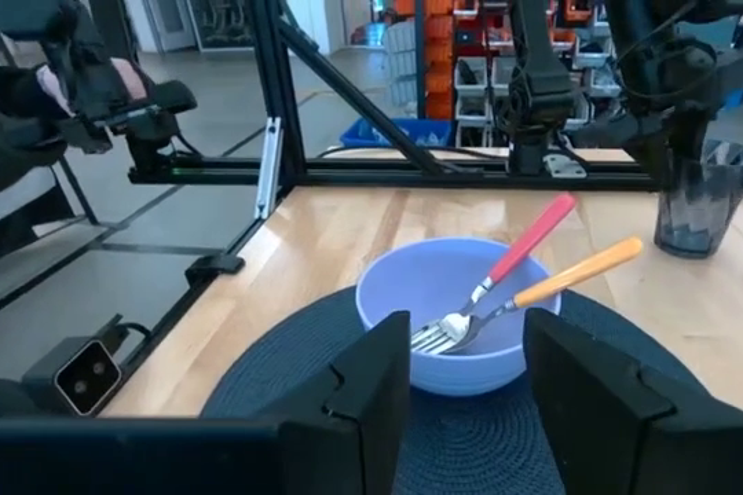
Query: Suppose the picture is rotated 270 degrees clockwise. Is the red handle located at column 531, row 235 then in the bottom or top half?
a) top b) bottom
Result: a) top
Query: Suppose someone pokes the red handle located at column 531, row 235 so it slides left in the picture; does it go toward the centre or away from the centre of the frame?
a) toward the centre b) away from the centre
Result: a) toward the centre
